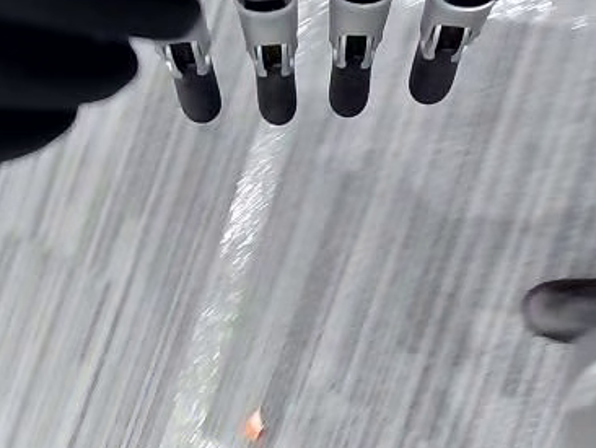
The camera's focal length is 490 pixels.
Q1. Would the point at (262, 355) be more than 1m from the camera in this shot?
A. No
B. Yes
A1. A

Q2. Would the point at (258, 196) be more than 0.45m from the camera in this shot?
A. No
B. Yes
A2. B

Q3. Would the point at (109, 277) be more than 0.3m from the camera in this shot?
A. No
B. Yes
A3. B

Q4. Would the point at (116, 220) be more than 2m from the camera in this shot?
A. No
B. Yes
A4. A

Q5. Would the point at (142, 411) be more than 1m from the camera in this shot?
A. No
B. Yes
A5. A

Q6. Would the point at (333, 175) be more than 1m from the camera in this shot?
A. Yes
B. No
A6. B

